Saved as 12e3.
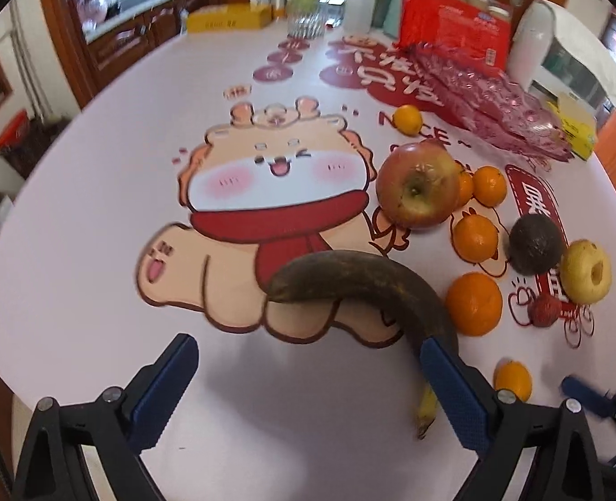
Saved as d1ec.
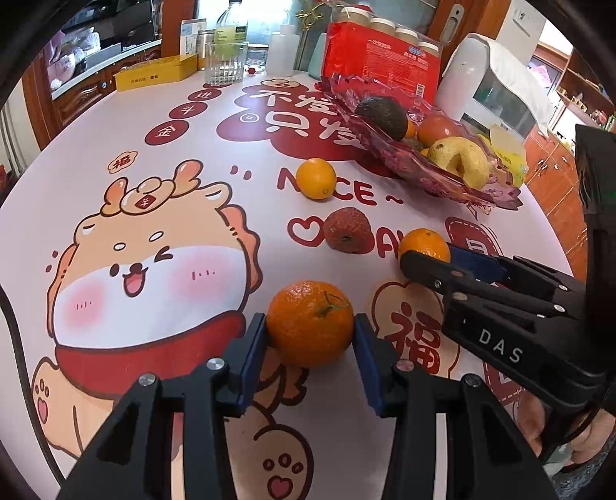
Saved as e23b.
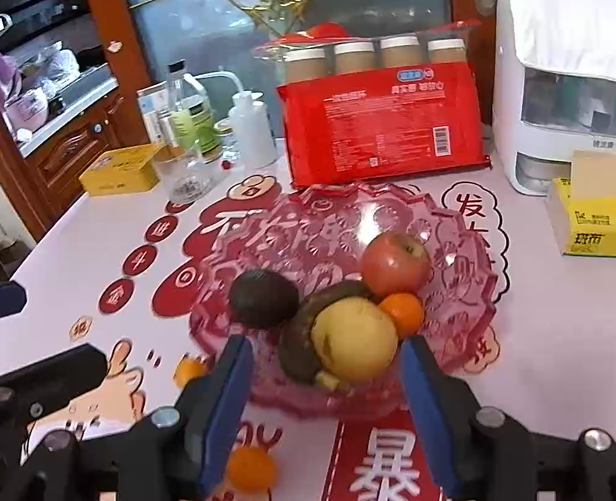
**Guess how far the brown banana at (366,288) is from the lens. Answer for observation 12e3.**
161 mm.

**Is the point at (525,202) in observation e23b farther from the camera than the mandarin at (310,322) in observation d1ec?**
Yes.

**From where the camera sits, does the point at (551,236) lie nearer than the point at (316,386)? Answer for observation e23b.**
No.

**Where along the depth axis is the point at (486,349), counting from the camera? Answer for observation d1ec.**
64 mm.

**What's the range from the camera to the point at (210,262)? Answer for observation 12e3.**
189 mm.

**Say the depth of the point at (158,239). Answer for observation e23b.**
535 mm.

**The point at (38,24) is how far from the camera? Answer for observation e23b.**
1407 mm.

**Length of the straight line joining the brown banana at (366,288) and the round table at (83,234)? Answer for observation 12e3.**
247 mm.

